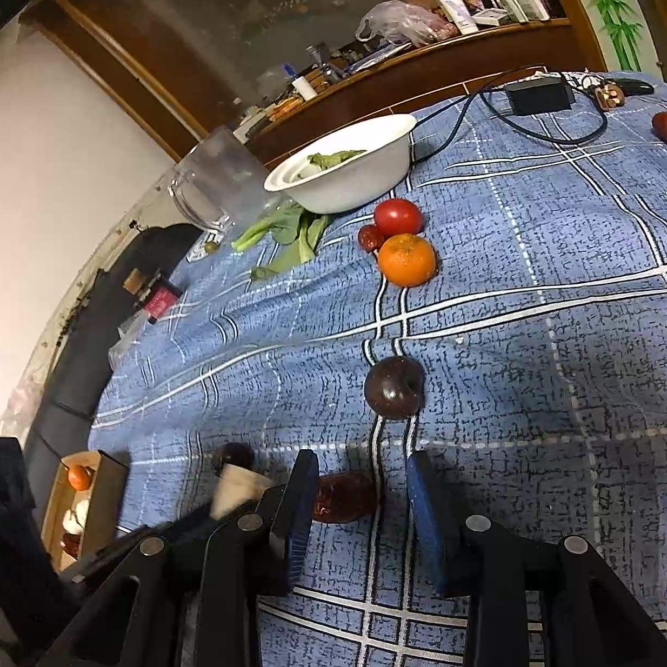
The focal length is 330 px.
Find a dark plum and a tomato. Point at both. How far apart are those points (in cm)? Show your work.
Dark plum: at (393, 387), depth ≈ 13.5 cm
Tomato: at (398, 217), depth ≈ 19.9 cm
Offset in the image plane ≈ 10.8 cm
Depth offset = 19.9 - 13.5 = 6.4 cm
Straight-line distance = √(offset in the image plane² + depth offset²) = √(10.8² + 6.4²) = 12.6 cm
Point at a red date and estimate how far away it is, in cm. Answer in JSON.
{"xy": [345, 498], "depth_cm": 12.5}
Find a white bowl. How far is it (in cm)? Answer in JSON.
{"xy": [346, 168], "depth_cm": 22.1}
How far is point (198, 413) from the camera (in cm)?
23.6
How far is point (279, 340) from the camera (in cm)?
21.9
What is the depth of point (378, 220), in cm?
20.8
